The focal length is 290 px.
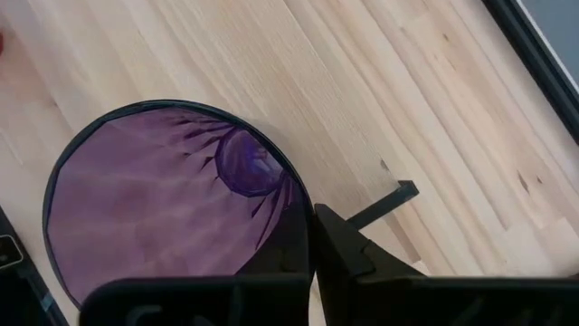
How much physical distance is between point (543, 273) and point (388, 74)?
1.101 ft

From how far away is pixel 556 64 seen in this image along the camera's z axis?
38.0 cm

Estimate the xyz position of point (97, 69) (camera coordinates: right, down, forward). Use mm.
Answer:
(-279, -138, 421)

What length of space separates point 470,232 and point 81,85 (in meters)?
0.584

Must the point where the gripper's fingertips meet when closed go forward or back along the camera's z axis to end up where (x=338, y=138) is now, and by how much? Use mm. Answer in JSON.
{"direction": "forward", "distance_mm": 142}

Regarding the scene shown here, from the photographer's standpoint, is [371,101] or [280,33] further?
[371,101]

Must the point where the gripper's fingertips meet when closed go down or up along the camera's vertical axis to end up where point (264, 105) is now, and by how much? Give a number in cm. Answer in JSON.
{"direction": "up", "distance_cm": 6.9}

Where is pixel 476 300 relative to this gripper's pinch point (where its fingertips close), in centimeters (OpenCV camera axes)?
(1.3, -0.2, -7.3)

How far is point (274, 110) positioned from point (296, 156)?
4.3 cm

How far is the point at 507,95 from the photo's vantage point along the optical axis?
0.392 meters

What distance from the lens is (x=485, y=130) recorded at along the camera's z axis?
39.2cm

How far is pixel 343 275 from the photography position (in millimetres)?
67

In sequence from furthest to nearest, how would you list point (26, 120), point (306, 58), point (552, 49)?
point (26, 120) → point (552, 49) → point (306, 58)

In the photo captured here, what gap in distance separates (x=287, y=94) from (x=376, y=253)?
7.95 inches

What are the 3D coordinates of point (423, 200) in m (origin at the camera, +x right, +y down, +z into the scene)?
(0.181, 0.049, 0.394)

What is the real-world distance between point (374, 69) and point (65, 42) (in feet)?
1.470

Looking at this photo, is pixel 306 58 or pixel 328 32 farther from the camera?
pixel 328 32

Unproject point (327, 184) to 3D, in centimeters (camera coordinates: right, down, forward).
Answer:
(3.3, 1.7, 25.1)

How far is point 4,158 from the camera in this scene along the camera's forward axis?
42.5 centimetres

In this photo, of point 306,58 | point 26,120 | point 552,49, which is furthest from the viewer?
point 26,120

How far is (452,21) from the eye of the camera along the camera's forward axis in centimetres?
39.7

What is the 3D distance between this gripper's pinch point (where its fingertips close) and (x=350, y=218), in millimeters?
145

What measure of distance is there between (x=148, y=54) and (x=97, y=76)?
0.083 metres

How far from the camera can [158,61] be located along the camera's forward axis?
41.6 centimetres

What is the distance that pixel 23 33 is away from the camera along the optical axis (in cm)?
42.8

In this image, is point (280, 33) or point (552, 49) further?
point (552, 49)

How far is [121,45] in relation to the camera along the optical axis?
1.378ft
